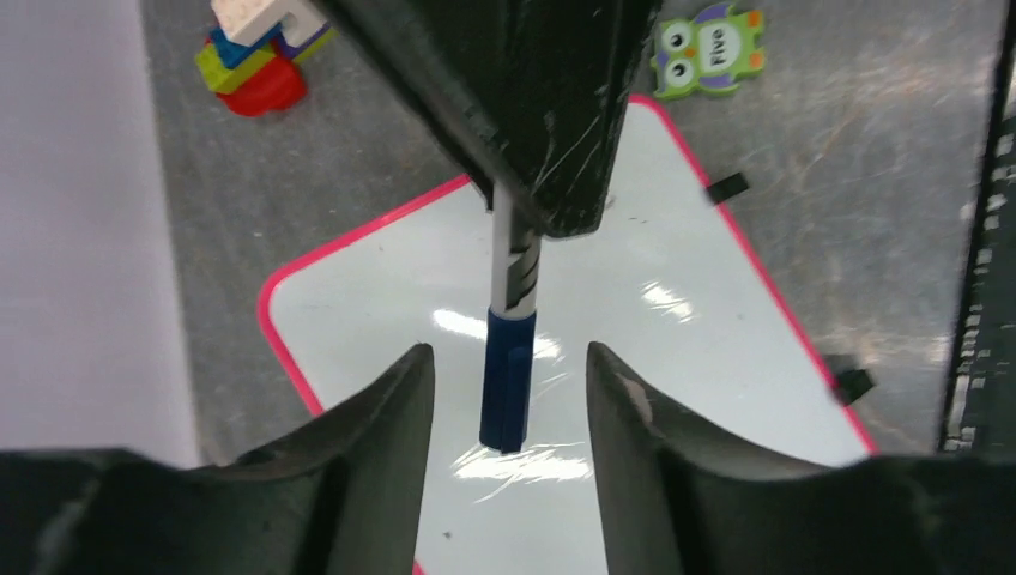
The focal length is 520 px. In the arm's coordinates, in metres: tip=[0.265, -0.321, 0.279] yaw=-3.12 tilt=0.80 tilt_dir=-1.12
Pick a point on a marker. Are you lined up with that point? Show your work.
Marker: at (516, 238)
Going straight down, the gripper lands at: (630, 270)
Offset right in the picture ≈ 0.019 m, ignoring height (the point only appears left of the landing spot because of the viewpoint)
Offset up in the picture ≈ 0.037 m
Picture right, in the arm's axes = (cos(yaw), sin(yaw)) = (cos(-3.12), sin(-3.12)) = (-1.000, -0.022)
Picture up, in the arm's axes = (-sin(yaw), cos(yaw)) = (0.022, -1.000)
Move = offset right · picture right + offset up · picture up = 0.019 · (-1.000, -0.022) + 0.037 · (0.022, -1.000) = (-0.018, -0.037) m
Target = tip + move = (0.265, -0.321) + (-0.018, -0.037) = (0.247, -0.358) m
Length of the move = √((-0.018)² + (-0.037)²) = 0.041 m
Lined up (within 0.02 m)? 0.041 ≥ 0.02, so no
